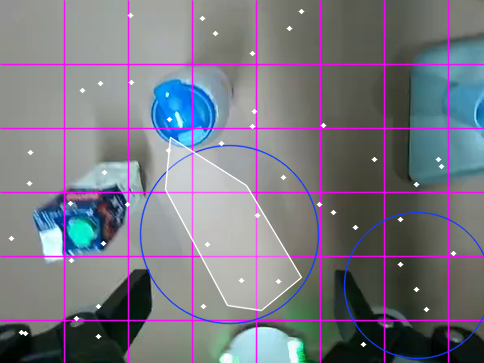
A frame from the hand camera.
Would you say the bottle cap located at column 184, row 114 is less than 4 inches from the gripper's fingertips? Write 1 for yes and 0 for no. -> 0
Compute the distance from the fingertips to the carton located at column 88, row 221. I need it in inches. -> roughly 12.6 inches
